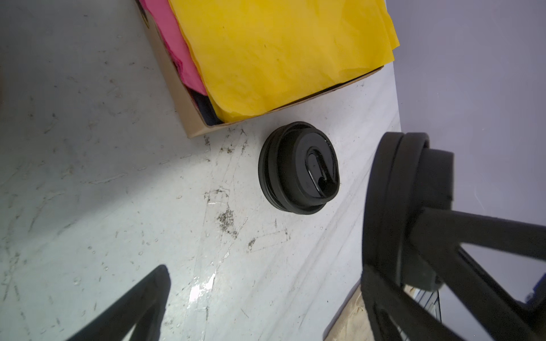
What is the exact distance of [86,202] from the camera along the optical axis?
0.406 ft

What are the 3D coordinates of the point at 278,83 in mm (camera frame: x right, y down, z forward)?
(9, -61, 149)

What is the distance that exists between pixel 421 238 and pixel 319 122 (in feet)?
0.56

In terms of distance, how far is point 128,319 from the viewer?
67 millimetres

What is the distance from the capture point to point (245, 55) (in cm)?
13.3

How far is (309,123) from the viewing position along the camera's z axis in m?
0.20

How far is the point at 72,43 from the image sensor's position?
0.389 ft

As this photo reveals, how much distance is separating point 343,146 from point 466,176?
0.26 metres

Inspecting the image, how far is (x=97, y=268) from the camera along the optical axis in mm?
128

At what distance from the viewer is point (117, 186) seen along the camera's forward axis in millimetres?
132

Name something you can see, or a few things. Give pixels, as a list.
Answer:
- cardboard box (186, 115)

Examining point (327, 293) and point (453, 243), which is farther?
point (327, 293)

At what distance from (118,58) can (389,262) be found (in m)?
0.20

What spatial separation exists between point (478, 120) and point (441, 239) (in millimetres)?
369

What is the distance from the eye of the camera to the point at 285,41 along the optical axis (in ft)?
0.50

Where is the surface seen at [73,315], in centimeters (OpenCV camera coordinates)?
(-12.3, 8.8, 12.2)

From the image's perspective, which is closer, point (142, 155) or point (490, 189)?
point (142, 155)

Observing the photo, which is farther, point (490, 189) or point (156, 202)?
point (490, 189)
